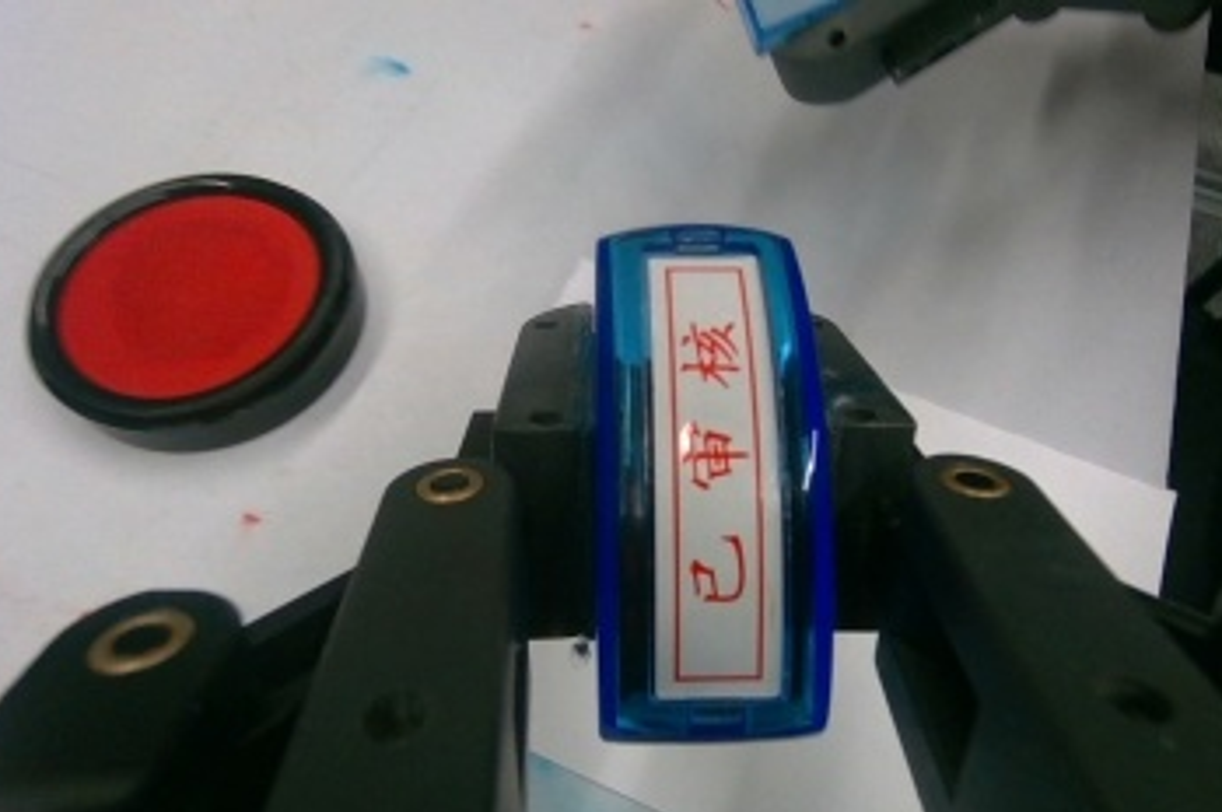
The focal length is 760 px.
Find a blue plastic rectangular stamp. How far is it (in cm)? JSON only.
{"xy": [712, 442], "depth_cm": 8.2}
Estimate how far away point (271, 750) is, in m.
0.064
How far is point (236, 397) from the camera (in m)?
0.156
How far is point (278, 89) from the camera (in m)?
0.214
